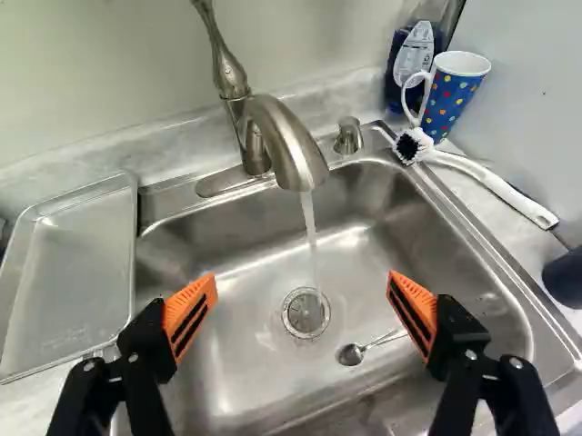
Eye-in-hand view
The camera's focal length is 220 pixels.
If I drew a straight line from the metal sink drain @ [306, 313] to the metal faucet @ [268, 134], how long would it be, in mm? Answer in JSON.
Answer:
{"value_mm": 422}
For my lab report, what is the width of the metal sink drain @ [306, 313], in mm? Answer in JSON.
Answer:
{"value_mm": 110}
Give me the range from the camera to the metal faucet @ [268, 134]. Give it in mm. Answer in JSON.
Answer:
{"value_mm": 203}
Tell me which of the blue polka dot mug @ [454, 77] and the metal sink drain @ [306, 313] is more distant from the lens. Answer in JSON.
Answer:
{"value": "metal sink drain"}
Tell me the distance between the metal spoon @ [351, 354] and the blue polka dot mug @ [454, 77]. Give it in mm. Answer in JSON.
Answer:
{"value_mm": 536}
